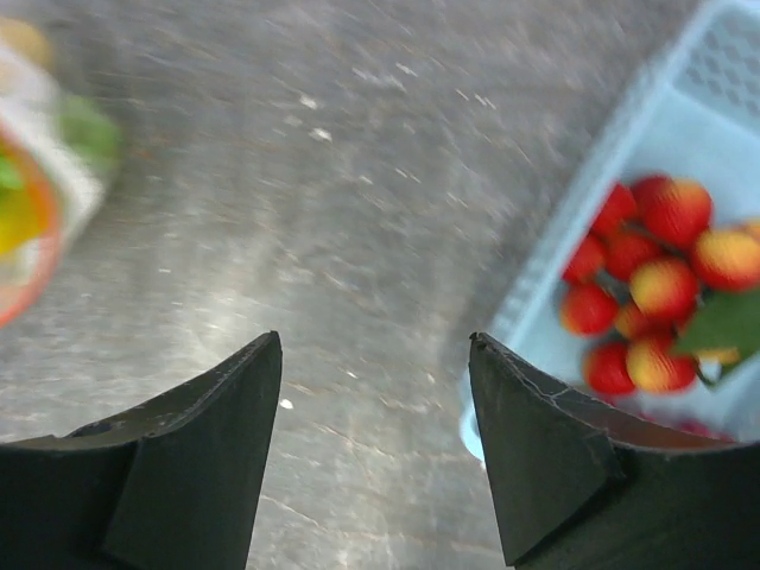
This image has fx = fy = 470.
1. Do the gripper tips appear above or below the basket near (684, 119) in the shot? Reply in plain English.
In the shot, the gripper tips are below the basket near (684, 119).
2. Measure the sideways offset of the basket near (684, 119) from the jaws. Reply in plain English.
Roughly 0.221 m to the right for the basket near (684, 119).
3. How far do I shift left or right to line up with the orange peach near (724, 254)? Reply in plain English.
Close to 0.197 m to the right.
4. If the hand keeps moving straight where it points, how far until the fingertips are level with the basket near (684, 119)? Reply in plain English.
0.218 m.
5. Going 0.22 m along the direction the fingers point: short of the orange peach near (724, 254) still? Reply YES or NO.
NO
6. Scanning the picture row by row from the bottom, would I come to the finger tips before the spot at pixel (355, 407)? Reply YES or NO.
NO.
